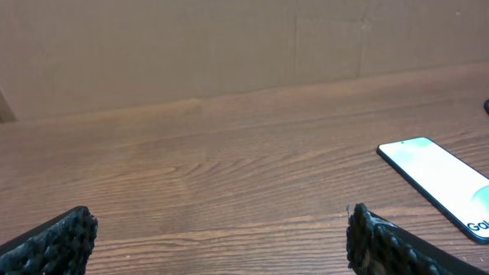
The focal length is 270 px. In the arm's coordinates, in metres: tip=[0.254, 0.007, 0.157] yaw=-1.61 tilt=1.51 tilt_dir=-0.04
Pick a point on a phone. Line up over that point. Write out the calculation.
Phone: at (445, 180)
Where the gripper would land: below the picture
Gap right in the picture ≈ 0.241 m
Gap up in the picture ≈ 0.171 m
Picture right, in the arm's axes = (cos(yaw), sin(yaw)) = (cos(-1.61), sin(-1.61)) = (-0.039, -0.999)
Picture up, in the arm's axes = (-sin(yaw), cos(yaw)) = (0.999, -0.039)
Move = gap right × picture right + gap up × picture up = 0.241 × (-0.039, -0.999) + 0.171 × (0.999, -0.039) = (0.161, -0.247) m
Goal = tip + move = (0.254, 0.007) + (0.161, -0.247) = (0.415, -0.240) m
Length of the move = √(0.161² + (-0.247)²) = 0.295 m
Already lined up (within 0.02 m)? 0.295 ≥ 0.02, so no
